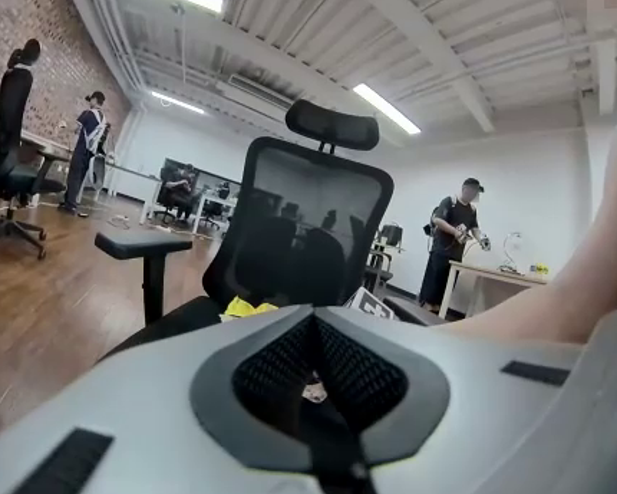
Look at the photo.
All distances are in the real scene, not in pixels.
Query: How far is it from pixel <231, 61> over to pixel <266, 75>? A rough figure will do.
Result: About 63cm apart.
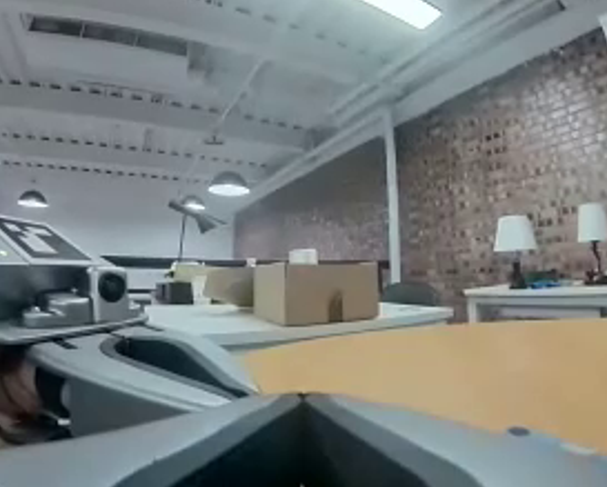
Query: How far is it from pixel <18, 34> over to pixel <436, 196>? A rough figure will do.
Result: About 397cm apart.
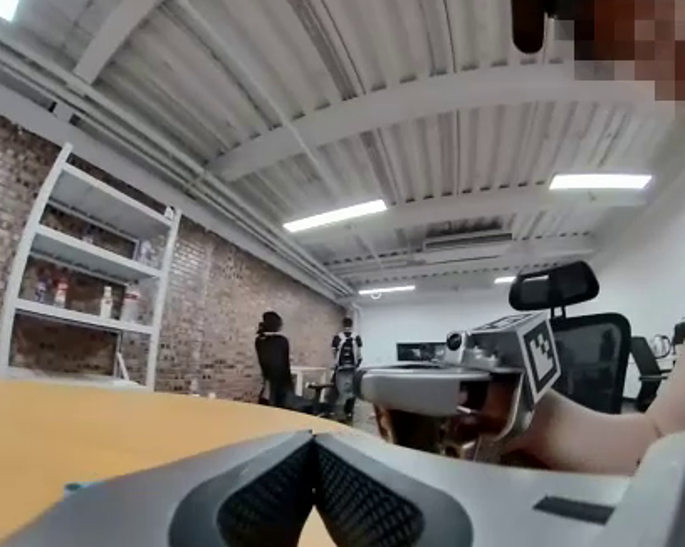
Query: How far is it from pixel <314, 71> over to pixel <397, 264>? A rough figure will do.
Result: About 351cm apart.
